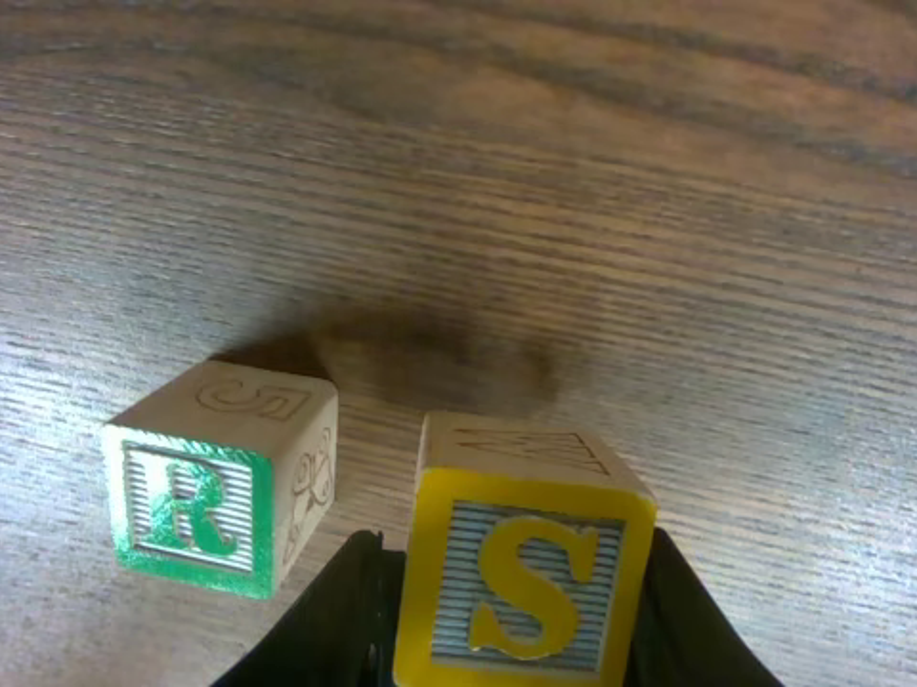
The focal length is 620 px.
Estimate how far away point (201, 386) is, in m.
0.117
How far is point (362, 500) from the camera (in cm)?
13.6
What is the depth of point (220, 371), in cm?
12.4
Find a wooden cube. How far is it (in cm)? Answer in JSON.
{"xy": [220, 449], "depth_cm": 9.9}
